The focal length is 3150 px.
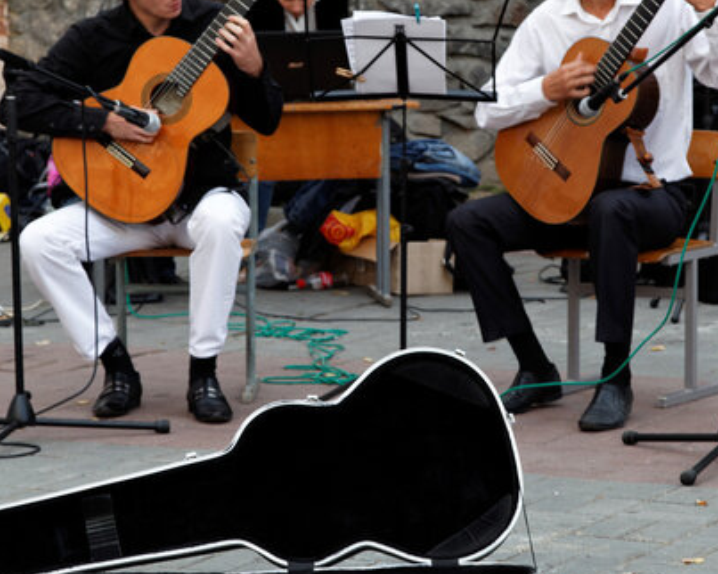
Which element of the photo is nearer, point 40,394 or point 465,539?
point 465,539

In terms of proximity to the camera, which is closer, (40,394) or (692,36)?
(692,36)

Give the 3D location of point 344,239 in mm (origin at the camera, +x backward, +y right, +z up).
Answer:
(-13769, -62, 206)

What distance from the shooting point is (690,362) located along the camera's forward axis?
9.96 m

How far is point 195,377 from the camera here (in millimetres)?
9792

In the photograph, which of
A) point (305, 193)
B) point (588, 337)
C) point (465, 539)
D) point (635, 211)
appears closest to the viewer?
point (465, 539)

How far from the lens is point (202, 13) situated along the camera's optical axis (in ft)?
33.0

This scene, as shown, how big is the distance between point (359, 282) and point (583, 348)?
2743 millimetres

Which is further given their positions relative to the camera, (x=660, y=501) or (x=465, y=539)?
(x=660, y=501)

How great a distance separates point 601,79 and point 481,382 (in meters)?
3.29

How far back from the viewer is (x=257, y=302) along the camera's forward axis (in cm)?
1350

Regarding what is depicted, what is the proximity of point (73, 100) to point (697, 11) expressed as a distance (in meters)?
2.00

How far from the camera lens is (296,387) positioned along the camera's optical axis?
10.5 m

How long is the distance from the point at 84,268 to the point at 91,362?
786 mm

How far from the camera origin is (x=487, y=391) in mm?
6293

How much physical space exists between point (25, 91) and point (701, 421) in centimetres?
234

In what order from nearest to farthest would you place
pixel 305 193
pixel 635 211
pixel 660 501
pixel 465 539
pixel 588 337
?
pixel 465 539, pixel 660 501, pixel 635 211, pixel 588 337, pixel 305 193

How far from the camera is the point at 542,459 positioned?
8.78m

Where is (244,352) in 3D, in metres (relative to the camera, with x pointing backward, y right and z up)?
(-11.59, -0.42, -0.24)

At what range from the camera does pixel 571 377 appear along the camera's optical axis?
1035cm

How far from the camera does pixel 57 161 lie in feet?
32.2

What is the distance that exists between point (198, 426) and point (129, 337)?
2739 millimetres

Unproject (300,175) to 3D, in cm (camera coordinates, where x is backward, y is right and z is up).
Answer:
(-1308, -24, 46)
